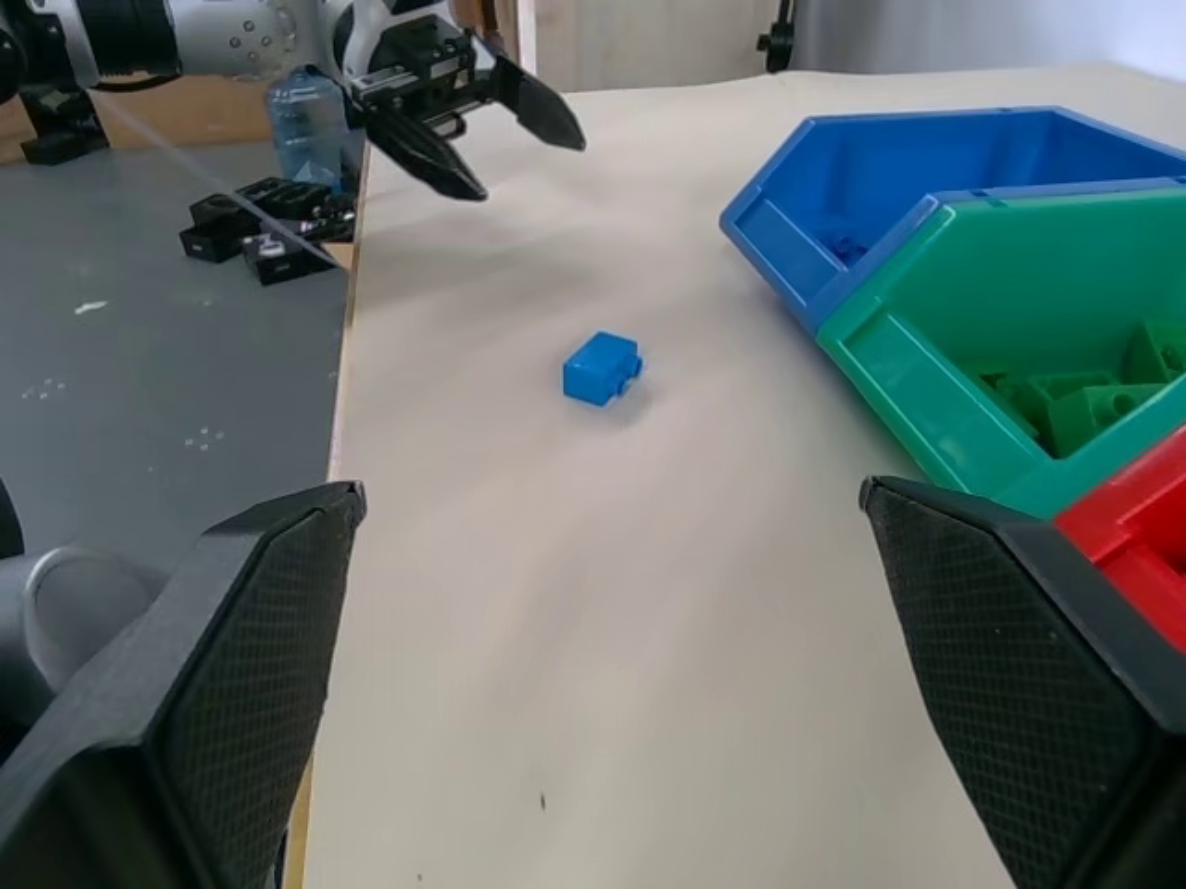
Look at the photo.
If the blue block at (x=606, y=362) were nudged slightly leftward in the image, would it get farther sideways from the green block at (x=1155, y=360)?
Yes
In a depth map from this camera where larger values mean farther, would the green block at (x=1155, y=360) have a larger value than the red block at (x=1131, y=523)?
Yes
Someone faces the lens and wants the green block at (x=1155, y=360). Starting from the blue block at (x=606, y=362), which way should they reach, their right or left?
Left
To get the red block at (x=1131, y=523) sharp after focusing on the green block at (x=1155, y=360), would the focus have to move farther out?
No
